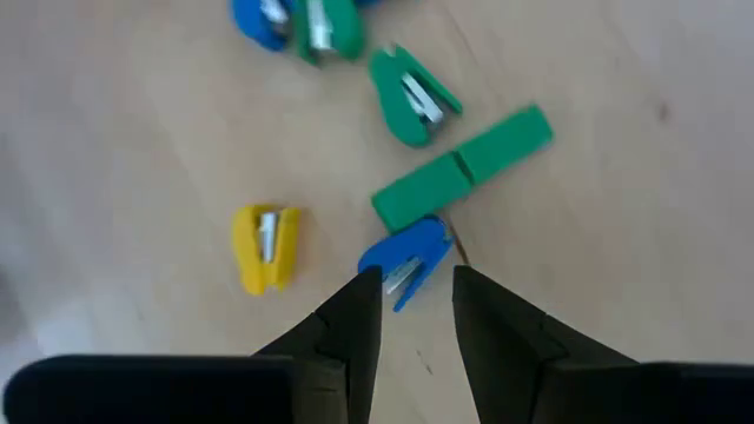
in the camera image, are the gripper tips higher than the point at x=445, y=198 no
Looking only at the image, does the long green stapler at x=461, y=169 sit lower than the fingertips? no
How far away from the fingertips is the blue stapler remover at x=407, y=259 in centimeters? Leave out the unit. 4.5
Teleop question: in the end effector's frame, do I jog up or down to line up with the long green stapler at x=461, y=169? up
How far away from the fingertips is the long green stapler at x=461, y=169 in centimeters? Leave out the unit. 6.3
